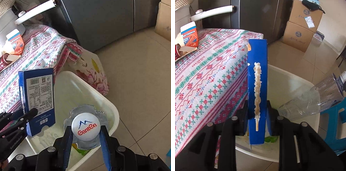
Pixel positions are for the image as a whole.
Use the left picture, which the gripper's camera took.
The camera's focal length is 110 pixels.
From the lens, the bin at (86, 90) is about 11 inches away.
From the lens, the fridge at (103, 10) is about 17 inches away.
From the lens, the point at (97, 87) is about 16 inches away.
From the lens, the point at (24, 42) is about 16 inches away.
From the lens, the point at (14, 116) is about 8 inches away.
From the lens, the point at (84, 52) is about 13 inches away.
